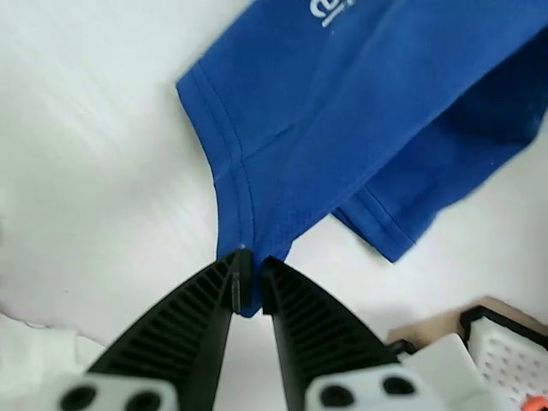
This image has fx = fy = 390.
real distance the spot at pixel (419,315) to the spot at pixel (12,73) (cm): 29
shallower of the spot at pixel (12,73) and the spot at pixel (154,335): spot at pixel (154,335)
sensor-to-spot at pixel (239,383) distance (cm): 28
sensor-to-spot at pixel (342,247) distance (cm): 24
spatial distance the spot at pixel (239,383) to the spot at pixel (104,196) (cm): 16
the spot at pixel (229,295) camera range (cm): 11
camera depth of the spot at pixel (104,196) (cm): 24
measured distance the spot at pixel (229,295) to the spot at pixel (154,335) (cm): 3
